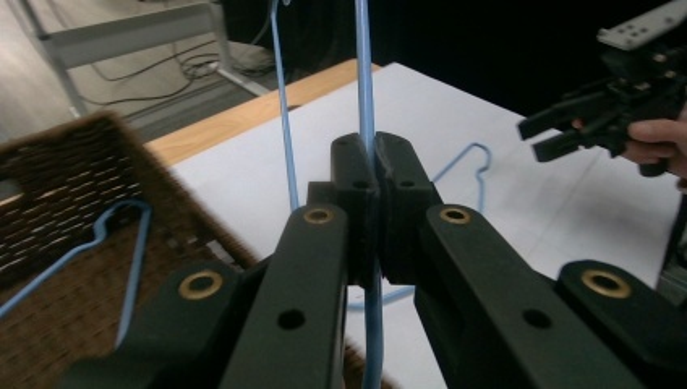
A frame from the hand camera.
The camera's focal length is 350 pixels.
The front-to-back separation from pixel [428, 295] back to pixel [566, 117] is thirty-one centimetres.
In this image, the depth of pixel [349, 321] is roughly thirty-one centimetres.
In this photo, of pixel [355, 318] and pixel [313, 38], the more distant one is pixel [313, 38].
